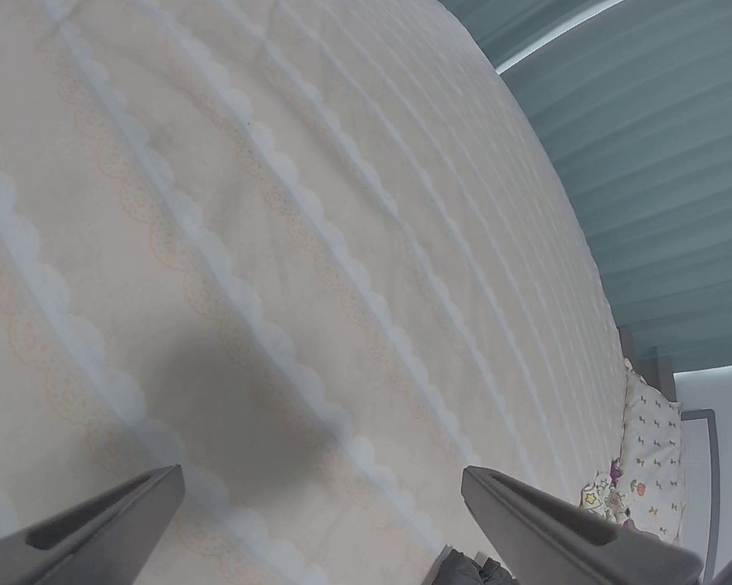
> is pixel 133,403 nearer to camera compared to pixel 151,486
no
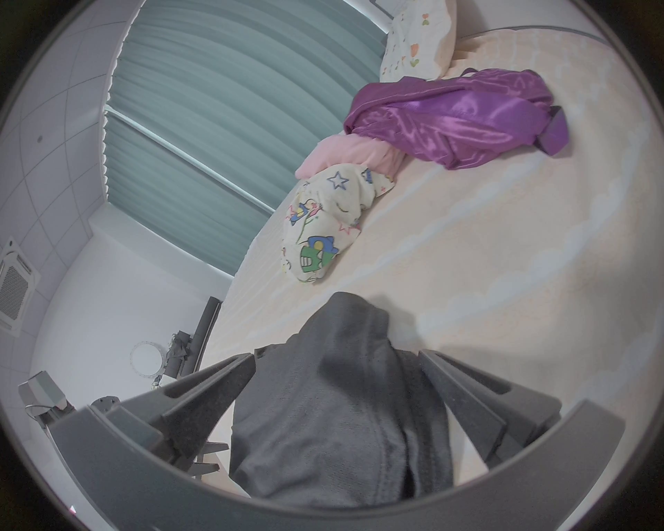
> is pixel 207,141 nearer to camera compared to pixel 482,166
no
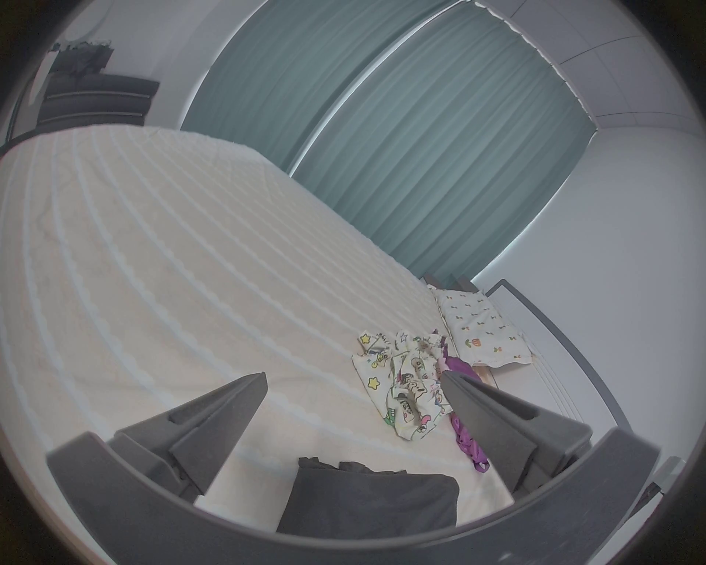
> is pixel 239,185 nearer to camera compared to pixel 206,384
no
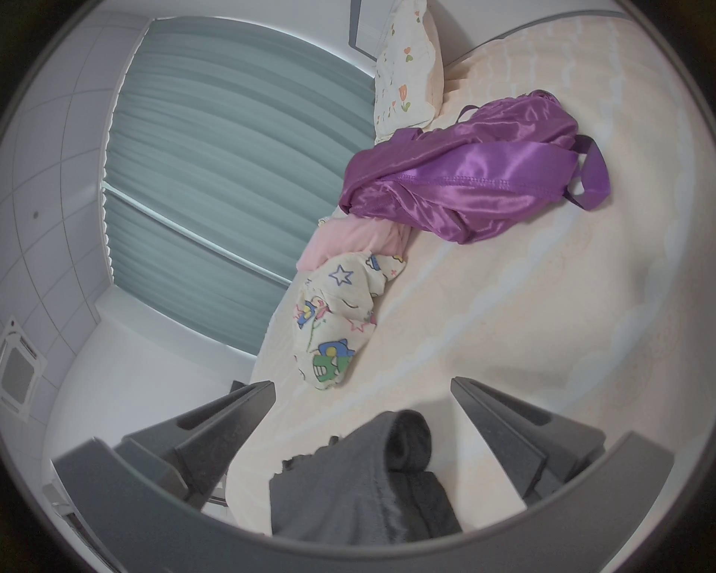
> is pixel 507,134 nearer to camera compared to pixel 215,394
yes
